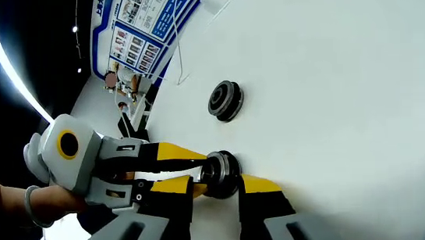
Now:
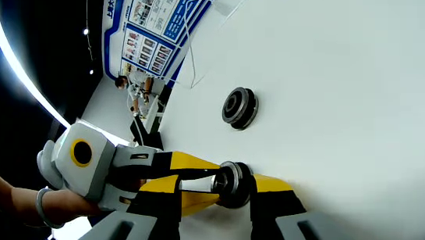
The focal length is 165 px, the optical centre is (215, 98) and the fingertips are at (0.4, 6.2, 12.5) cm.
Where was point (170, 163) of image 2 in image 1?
[157, 154]
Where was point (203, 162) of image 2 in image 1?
[190, 153]
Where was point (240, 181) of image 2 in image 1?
[227, 171]
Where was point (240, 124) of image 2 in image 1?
[225, 116]
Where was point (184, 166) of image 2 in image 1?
[171, 156]
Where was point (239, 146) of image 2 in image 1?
[225, 137]
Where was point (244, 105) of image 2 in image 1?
[229, 97]
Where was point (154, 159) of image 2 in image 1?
[141, 150]
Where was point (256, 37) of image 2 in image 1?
[243, 33]
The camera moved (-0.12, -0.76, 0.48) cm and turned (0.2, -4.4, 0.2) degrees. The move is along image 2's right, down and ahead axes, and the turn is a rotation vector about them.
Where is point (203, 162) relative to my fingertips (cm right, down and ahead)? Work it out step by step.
In image 1: (190, 153)
Lens distortion: too large to triangulate
Depth ~ 13.9 cm
Right of the camera ~ -1.1 cm
Down from the camera ~ 5.7 cm
From the fingertips = (right, down, depth) - fingertips = (-1.1, 5.7, 13.9) - (0.4, 6.2, 12.5) = (-1.5, -0.5, 1.4) cm
Between the fingers? maybe
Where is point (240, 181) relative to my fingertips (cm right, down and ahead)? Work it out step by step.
In image 1: (227, 171)
Lens distortion: too large to triangulate
Depth ~ 11.5 cm
Right of the camera ~ 1.9 cm
Down from the camera ~ 6.4 cm
From the fingertips = (right, down, depth) - fingertips = (1.9, 6.4, 11.5) - (0.4, 6.2, 12.5) = (1.5, 0.2, -1.0) cm
Between the fingers? yes
